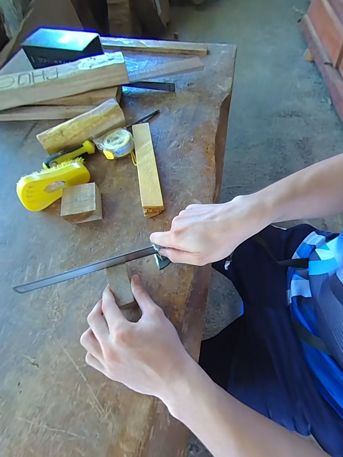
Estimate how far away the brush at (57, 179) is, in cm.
37.2
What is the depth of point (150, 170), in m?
0.386
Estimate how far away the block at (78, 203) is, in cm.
36.1
